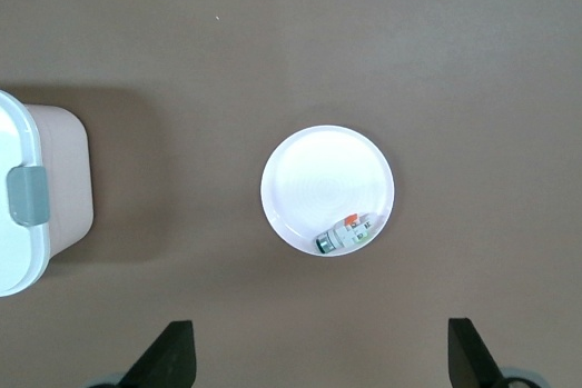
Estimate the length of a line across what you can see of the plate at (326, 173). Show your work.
Real size ≈ 18.5 cm
Opposite edges: (260, 191), (393, 191)
Size in pixels = 393 - 260 = 133 px
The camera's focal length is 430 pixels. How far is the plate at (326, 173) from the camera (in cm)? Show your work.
Depth = focal length * real size / size in pixels = 430 * 18.5 / 133 = 59.8 cm
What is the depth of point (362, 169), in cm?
60.7
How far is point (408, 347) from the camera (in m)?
0.649
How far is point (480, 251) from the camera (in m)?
0.625
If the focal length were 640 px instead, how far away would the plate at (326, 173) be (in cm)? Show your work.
Depth = focal length * real size / size in pixels = 640 * 18.5 / 133 = 89.0 cm
